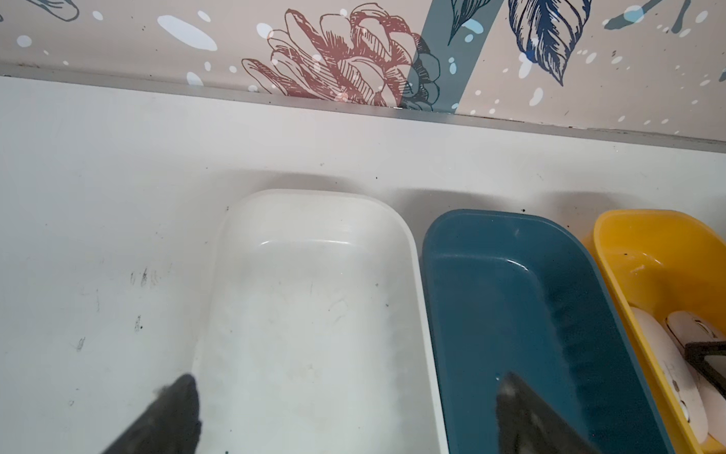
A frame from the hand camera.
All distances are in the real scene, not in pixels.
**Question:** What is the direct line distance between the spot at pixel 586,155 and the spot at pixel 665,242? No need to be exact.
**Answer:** 15 cm

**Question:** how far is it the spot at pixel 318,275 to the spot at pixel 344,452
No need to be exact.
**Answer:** 13 cm

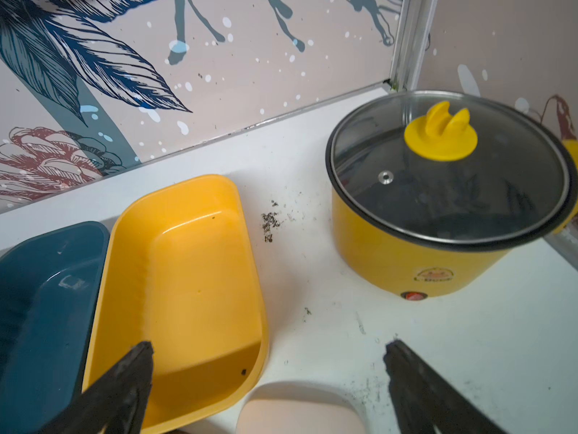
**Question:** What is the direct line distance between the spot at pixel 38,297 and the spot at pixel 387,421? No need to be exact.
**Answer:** 44 cm

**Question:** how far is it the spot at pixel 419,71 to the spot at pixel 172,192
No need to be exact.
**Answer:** 51 cm

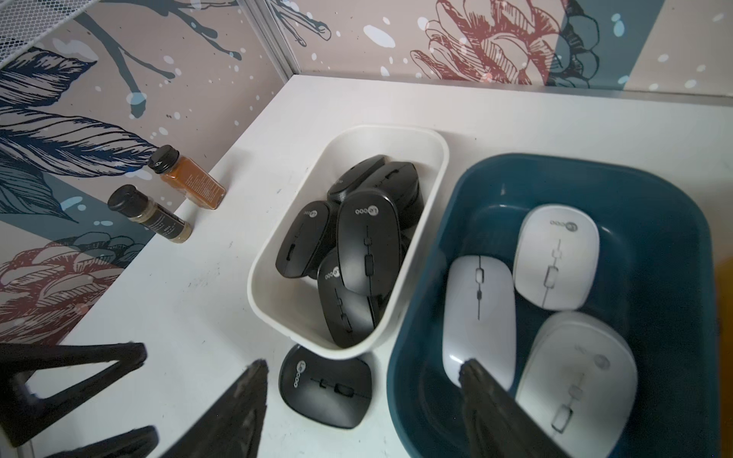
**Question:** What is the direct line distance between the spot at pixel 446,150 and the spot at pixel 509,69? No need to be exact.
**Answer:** 24 cm

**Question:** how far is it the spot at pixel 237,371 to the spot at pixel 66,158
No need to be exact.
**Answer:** 43 cm

